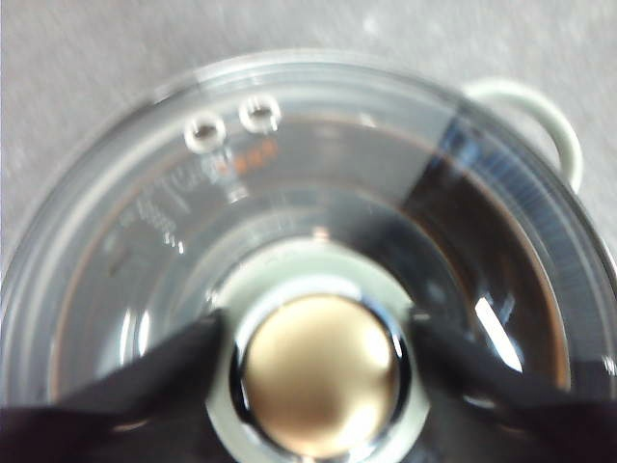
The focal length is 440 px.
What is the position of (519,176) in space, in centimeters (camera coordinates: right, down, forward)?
(8.1, -2.2, 17.5)

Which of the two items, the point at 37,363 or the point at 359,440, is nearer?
the point at 359,440

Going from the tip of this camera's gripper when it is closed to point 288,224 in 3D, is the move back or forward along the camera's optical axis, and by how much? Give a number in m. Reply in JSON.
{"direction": "forward", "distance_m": 0.060}

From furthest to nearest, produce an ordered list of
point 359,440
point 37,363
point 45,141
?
point 45,141 → point 37,363 → point 359,440

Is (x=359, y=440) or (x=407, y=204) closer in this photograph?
(x=359, y=440)

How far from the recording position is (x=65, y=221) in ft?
0.56

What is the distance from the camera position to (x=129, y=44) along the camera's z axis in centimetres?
34.7

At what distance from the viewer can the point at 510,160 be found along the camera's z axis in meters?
0.18

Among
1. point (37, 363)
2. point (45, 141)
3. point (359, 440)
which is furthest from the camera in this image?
point (45, 141)

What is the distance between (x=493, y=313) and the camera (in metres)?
0.18

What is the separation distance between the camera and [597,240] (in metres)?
0.17

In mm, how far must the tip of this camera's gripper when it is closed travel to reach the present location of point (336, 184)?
75

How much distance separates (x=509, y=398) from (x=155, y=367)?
6.1 centimetres

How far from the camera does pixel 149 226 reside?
18.1cm

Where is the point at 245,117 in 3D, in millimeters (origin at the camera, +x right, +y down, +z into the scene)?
(-29, -48, 181)

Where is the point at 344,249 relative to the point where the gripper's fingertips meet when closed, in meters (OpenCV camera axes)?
(0.013, -0.019, 0.057)

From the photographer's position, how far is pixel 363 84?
0.601 ft

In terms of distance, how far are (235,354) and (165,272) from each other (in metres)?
0.09

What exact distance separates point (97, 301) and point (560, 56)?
37.2cm

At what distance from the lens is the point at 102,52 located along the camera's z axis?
34.6 centimetres

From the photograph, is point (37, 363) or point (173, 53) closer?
point (37, 363)

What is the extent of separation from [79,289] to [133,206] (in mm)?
38

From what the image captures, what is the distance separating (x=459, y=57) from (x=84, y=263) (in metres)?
0.31

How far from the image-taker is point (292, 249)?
0.12m

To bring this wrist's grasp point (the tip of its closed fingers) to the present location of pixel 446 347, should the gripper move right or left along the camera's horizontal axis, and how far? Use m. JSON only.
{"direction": "right", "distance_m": 0.027}

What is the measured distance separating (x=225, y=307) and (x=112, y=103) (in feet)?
0.93

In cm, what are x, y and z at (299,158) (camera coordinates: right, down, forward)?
(-0.7, -3.1, 18.7)
